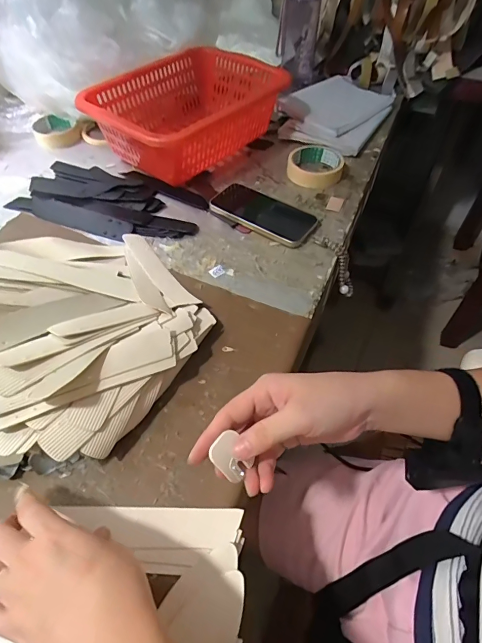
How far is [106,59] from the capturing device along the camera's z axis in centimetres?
65.6

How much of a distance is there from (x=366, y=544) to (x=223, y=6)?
47.19 inches

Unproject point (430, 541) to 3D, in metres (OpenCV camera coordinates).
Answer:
(0.174, 0.203, 0.367)

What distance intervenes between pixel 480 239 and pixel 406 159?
596mm

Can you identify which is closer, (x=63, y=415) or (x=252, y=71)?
(x=63, y=415)

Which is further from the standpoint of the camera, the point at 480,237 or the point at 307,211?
the point at 480,237

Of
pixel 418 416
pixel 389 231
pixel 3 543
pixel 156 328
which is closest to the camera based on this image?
pixel 3 543

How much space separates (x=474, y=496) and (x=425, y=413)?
13.7 cm

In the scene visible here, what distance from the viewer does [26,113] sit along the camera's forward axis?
2.618 feet

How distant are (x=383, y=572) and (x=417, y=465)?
127 millimetres

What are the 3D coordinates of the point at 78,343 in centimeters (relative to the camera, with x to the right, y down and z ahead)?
(-15.6, 2.1, 38.2)

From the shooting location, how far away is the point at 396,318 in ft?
4.527

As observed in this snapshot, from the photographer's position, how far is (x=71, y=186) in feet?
2.128

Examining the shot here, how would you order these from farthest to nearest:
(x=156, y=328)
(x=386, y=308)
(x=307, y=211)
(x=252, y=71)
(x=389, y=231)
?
1. (x=389, y=231)
2. (x=386, y=308)
3. (x=252, y=71)
4. (x=307, y=211)
5. (x=156, y=328)

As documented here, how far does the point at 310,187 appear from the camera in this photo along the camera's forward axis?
2.153 feet

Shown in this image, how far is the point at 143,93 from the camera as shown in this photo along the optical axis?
0.736 meters

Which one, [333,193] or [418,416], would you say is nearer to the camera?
[418,416]

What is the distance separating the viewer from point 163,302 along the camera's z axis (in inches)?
18.76

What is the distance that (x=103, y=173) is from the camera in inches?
26.67

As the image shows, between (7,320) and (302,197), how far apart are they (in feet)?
1.527

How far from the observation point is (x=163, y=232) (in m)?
0.582

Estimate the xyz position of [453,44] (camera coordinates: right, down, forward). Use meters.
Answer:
(0.431, -0.561, 0.804)

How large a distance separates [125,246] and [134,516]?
34.7 cm
